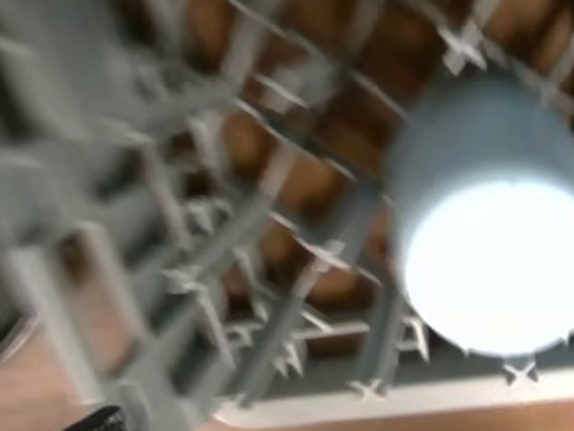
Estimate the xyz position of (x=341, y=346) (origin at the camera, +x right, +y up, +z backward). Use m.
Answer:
(0.029, -0.069, -0.300)

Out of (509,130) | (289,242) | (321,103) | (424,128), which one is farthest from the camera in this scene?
(289,242)

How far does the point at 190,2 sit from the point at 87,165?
0.274 feet

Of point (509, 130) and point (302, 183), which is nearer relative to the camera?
point (509, 130)

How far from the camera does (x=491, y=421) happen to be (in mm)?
296

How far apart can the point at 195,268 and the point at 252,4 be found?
0.116 metres

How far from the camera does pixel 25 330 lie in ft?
1.149

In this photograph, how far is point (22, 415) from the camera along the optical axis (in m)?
0.399

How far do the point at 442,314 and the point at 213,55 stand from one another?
16.4cm

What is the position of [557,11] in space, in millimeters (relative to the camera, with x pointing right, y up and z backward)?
(107, 81, -216)

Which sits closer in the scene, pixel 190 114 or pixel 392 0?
pixel 392 0

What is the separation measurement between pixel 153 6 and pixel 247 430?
238 mm

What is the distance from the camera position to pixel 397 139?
24.1 cm

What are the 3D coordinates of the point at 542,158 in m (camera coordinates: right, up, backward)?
(0.071, 0.016, -0.152)

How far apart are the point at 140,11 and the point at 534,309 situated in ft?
0.691

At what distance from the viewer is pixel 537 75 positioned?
224 millimetres

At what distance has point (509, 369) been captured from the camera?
0.246 metres

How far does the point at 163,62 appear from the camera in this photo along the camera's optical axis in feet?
0.879

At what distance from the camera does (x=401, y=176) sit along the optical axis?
0.617ft

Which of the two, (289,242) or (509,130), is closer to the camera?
(509,130)

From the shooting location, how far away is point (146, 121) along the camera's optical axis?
0.273m

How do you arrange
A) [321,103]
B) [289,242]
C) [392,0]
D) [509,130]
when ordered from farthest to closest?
[289,242] > [321,103] > [392,0] > [509,130]

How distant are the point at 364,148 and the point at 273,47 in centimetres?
5.9
